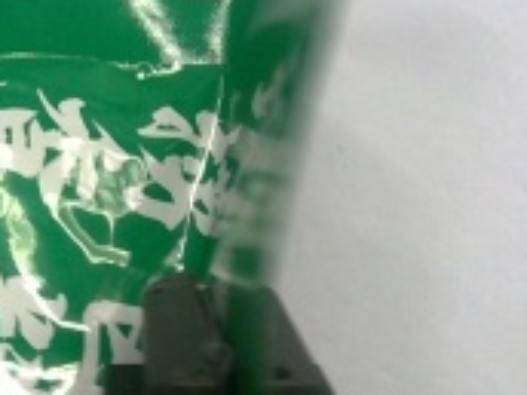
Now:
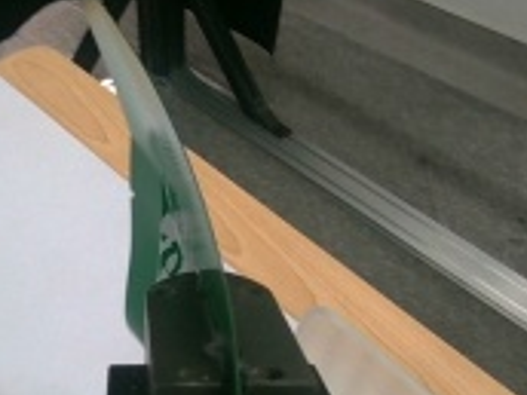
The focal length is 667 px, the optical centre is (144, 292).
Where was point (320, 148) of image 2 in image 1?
out of view
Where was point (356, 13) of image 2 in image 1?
out of view
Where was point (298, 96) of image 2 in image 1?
out of view
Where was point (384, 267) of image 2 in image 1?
out of view
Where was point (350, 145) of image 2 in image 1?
out of view
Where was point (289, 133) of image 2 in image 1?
out of view
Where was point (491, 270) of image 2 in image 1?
out of view
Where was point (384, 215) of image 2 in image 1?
out of view
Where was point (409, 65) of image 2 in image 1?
out of view
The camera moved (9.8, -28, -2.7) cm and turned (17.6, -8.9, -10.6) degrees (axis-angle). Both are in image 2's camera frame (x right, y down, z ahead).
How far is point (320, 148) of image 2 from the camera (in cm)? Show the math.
Same point in image 1: out of view, so can't triangulate
Depth ≈ 140.1 cm
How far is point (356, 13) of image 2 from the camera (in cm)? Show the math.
Same point in image 1: out of view, so can't triangulate
Depth ≈ 168.0 cm
